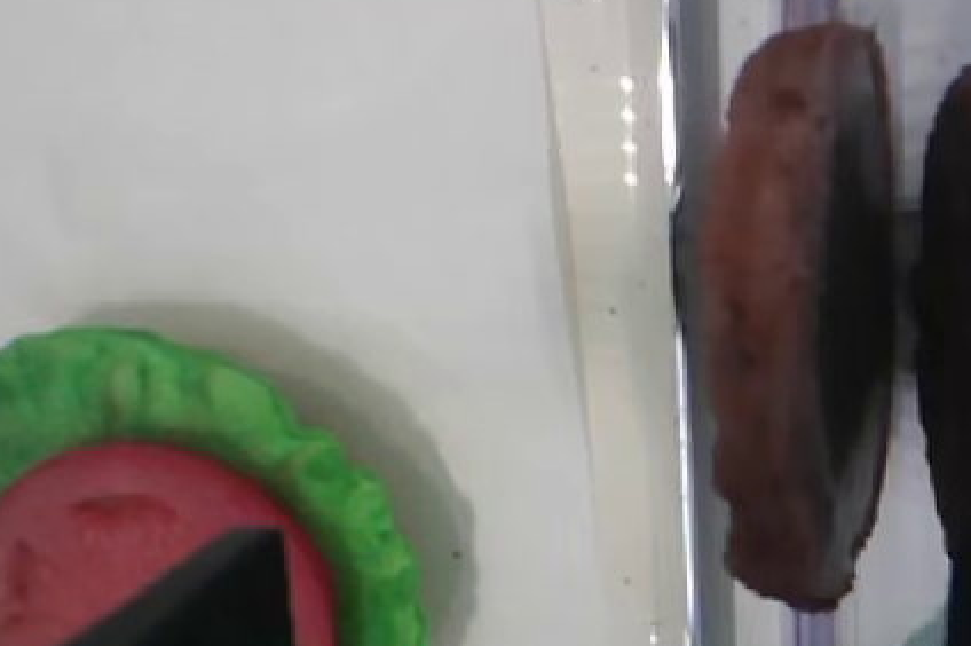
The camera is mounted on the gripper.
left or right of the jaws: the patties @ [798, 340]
Right

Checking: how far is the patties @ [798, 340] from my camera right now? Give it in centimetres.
14.6 cm

